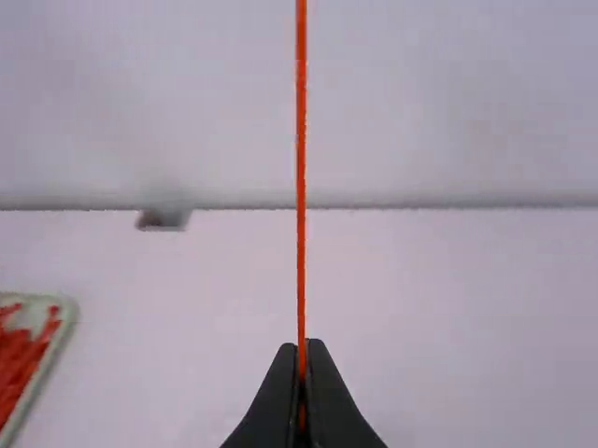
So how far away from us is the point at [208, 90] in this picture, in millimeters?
Somewhere near 324 mm.

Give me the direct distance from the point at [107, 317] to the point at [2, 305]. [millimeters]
Around 123 mm.

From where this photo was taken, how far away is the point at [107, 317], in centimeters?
36.3 cm from the camera.

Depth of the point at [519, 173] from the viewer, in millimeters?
Maybe 346 mm.

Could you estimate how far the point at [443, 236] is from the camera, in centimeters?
The depth is 36.0 cm.

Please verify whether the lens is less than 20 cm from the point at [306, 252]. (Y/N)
N

